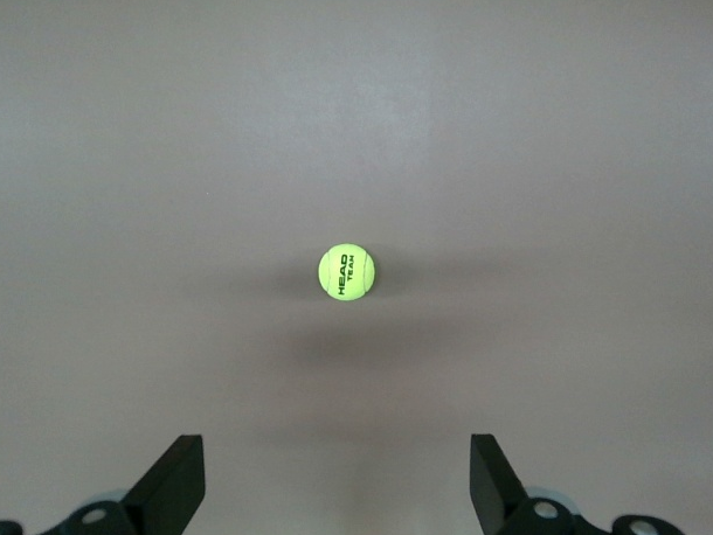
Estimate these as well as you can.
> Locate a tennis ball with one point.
(346, 273)
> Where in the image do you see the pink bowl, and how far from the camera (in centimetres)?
not in this picture
